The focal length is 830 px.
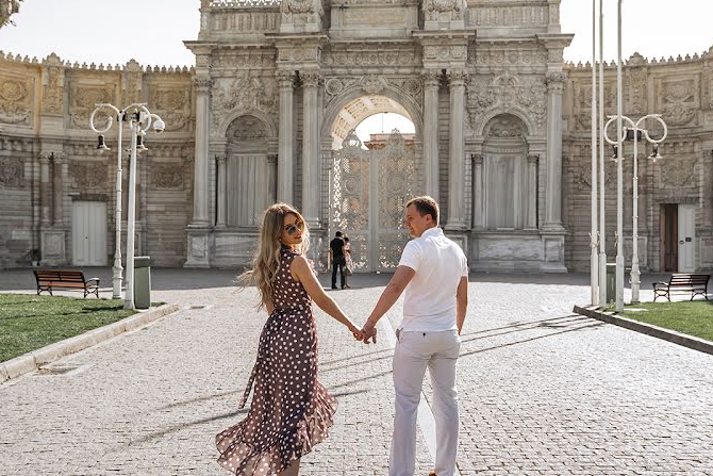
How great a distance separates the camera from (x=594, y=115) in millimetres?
20940

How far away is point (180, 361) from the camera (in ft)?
37.9

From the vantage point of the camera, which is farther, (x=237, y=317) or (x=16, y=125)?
(x=16, y=125)

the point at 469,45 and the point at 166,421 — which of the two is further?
the point at 469,45

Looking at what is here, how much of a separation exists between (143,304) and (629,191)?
26.9m

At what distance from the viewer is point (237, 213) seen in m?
38.1

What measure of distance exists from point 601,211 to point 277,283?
1760cm

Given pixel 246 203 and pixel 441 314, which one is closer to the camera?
pixel 441 314

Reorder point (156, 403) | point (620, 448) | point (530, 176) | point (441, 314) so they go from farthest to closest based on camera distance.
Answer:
point (530, 176)
point (156, 403)
point (620, 448)
point (441, 314)

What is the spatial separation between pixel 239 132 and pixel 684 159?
2052cm

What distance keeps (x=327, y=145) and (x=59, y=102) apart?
1350 centimetres

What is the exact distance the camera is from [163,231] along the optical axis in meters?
40.5

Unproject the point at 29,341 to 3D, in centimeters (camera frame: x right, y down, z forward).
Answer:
(-483, 152, 1225)

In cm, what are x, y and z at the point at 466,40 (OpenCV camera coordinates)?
(472, -842, 3532)

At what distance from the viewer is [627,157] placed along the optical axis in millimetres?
38627

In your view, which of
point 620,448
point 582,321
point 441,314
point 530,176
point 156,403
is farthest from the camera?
point 530,176

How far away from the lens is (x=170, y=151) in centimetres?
4049

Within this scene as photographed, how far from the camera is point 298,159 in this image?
120ft

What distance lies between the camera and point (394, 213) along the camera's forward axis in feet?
117

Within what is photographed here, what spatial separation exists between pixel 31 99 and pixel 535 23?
2353 cm

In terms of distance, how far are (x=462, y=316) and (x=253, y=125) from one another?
33.1 metres

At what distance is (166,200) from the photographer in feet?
133

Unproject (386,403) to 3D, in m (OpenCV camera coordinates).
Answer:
(0.32, 1.74, 8.71)
